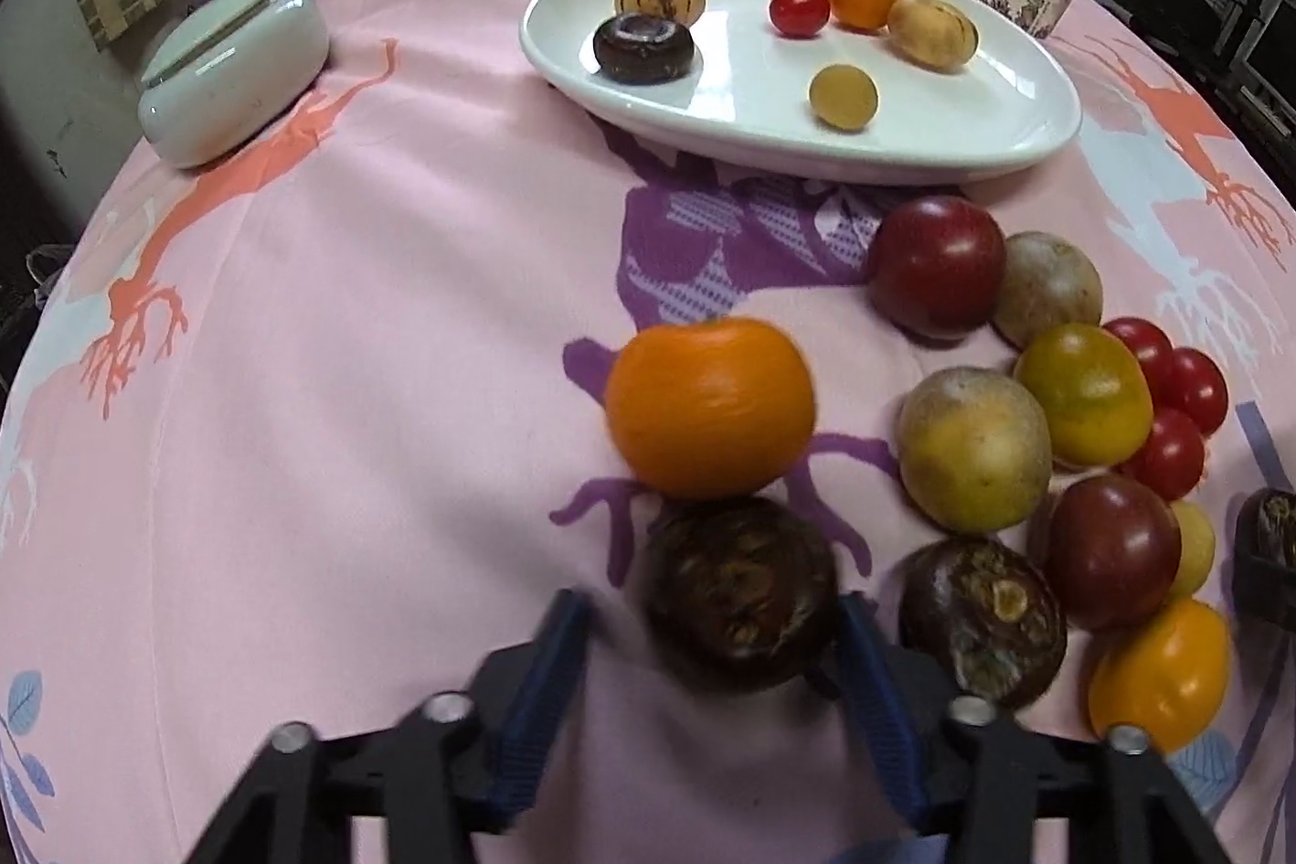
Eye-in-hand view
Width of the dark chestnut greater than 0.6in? yes
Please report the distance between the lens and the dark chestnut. 4.1in
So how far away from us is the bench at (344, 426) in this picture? 5.4in
